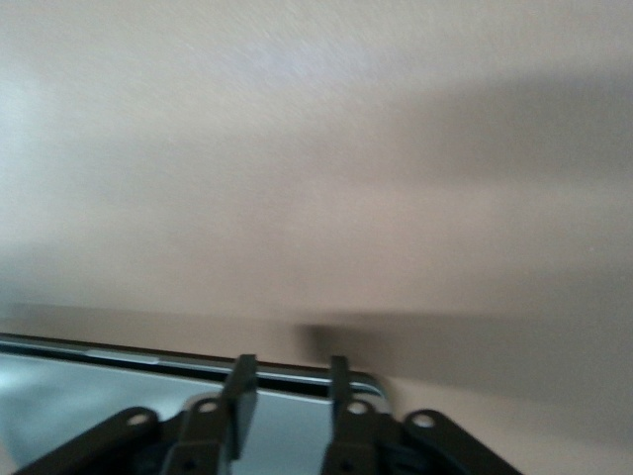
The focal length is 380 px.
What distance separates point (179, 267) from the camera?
19.3 cm

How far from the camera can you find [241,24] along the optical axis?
5.62 inches

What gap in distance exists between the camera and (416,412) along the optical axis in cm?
11.2

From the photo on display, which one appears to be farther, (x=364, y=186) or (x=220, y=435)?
(x=364, y=186)

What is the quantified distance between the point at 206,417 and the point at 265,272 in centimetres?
7.6

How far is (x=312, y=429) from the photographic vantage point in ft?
0.63

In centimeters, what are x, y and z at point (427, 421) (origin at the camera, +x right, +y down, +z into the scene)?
(3.0, 5.1, 10.7)

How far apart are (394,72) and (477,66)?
0.089 ft

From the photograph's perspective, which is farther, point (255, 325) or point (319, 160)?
point (255, 325)

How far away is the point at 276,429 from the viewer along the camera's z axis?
0.20 meters

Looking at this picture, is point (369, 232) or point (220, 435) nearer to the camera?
point (220, 435)

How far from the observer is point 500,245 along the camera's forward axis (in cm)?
14.2

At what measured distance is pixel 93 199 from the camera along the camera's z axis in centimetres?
19.6

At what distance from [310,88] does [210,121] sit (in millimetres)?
46

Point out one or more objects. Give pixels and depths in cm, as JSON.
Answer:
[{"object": "lid", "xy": [100, 406], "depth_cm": 24.3}]

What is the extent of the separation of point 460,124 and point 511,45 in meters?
0.03

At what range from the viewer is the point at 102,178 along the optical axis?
189 mm

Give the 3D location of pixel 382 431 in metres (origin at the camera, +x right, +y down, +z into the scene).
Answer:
(0.018, 0.056, 0.111)
